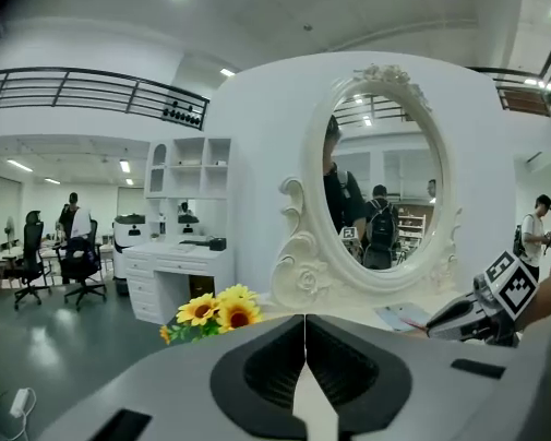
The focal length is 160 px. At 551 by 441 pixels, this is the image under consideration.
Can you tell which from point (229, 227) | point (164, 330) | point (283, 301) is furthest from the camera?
point (229, 227)

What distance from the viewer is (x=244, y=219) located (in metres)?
1.874

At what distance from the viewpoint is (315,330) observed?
0.273 feet

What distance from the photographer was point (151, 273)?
131.4cm

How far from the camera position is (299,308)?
37.1cm

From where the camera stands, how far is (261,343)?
0.222 ft

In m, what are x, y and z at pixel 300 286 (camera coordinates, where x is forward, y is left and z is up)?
(0.355, -0.055, -0.152)

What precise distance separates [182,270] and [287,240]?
4.292 feet

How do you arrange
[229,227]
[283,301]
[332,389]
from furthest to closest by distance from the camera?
[229,227]
[283,301]
[332,389]

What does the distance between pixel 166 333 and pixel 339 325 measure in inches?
13.24

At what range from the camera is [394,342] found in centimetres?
5.2

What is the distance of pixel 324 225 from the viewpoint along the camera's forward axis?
36.1 centimetres

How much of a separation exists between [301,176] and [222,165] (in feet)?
5.066

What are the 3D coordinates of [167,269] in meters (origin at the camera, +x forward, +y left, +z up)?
(1.315, 0.959, -0.403)

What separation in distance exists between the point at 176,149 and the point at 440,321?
90.23 inches

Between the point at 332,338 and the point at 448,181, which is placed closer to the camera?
the point at 332,338

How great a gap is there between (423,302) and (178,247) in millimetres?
1886

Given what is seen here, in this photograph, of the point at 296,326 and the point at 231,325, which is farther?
the point at 231,325

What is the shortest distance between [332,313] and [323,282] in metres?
0.091

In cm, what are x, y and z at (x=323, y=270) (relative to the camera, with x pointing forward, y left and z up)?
(37.4, -11.5, -12.0)

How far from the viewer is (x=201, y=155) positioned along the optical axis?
5.718 feet

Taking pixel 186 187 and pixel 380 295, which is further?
pixel 186 187

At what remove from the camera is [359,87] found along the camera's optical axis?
368 millimetres
